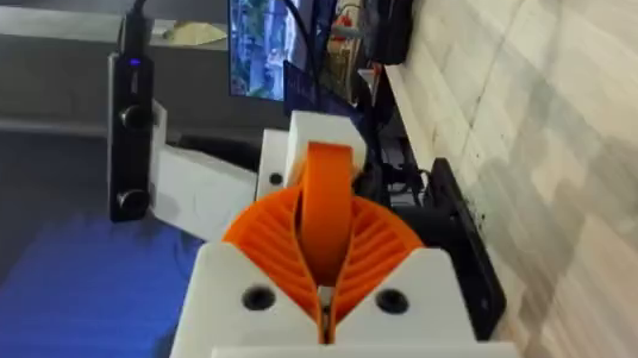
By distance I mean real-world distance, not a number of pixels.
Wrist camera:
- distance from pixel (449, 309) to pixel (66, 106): 3567 millimetres
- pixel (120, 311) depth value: 2358 millimetres
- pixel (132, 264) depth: 2566 millimetres
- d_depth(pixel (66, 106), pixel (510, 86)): 2764 millimetres
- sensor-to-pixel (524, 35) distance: 336 millimetres
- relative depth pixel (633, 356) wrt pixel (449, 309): 87 millimetres
